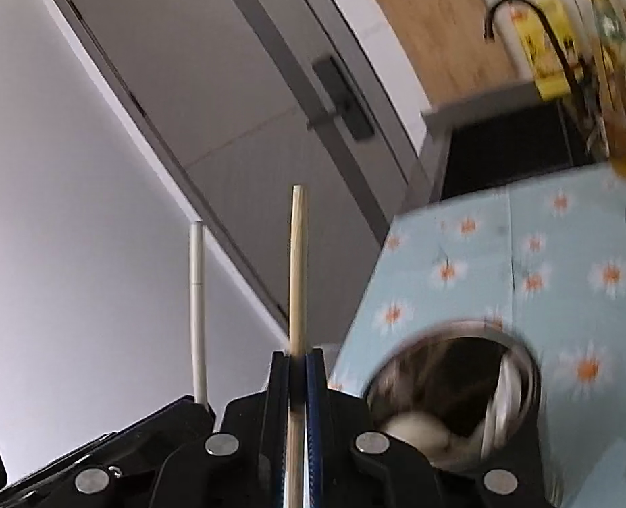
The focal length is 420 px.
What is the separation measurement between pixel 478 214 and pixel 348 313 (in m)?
1.175

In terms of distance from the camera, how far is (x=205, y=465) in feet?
0.231

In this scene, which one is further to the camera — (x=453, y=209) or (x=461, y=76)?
(x=461, y=76)

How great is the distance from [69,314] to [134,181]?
584 mm

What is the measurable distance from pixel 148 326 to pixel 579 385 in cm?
144.1

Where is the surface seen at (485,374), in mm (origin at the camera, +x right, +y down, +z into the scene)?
(113, 78, 247)

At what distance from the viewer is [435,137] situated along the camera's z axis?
3.368ft

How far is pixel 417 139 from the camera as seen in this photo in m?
1.162

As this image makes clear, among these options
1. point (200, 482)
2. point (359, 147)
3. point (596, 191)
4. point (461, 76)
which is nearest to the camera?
point (200, 482)

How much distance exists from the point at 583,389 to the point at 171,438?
35.1 centimetres

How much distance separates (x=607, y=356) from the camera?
31.4 centimetres

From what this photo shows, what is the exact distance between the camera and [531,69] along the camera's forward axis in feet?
2.807

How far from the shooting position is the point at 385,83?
1.087 meters

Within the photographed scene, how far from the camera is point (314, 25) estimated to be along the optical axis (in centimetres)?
105.5

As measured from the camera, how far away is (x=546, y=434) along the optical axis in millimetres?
294

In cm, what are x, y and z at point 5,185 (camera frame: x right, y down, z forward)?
(-100.9, -23.2, 107.8)

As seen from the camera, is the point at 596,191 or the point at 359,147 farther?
the point at 359,147

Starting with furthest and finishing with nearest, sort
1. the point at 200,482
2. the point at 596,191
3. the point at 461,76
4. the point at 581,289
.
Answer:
the point at 461,76 → the point at 596,191 → the point at 581,289 → the point at 200,482

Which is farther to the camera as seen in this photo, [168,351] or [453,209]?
[168,351]

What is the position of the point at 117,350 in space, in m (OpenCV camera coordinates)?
(-0.691, 0.342, 1.332)

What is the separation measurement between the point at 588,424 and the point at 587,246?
0.248 meters

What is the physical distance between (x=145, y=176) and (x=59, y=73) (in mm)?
568

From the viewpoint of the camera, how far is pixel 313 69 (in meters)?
1.145
